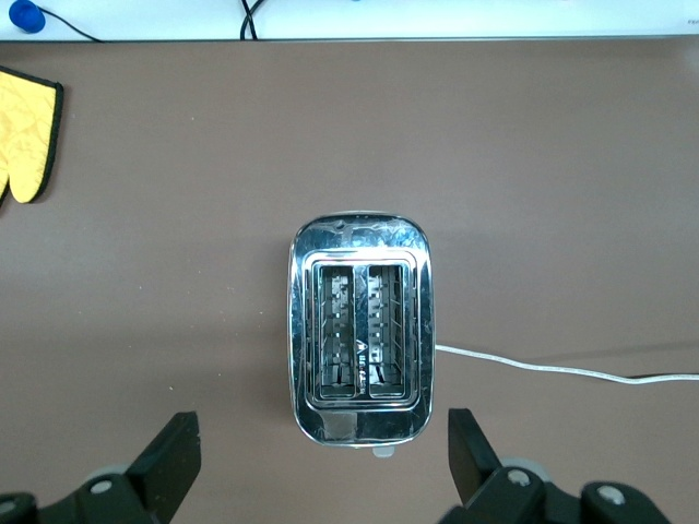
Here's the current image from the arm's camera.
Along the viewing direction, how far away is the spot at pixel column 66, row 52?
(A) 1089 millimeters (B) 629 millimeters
(B)

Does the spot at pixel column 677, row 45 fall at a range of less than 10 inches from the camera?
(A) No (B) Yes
(A)

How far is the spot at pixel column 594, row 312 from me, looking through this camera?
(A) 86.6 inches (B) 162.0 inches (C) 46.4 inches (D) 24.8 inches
(D)

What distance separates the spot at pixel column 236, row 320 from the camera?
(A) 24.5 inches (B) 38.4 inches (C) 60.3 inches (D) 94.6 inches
(A)

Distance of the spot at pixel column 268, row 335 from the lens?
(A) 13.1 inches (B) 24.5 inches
(B)

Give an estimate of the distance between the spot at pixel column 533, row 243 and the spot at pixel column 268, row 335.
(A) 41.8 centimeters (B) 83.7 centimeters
(A)

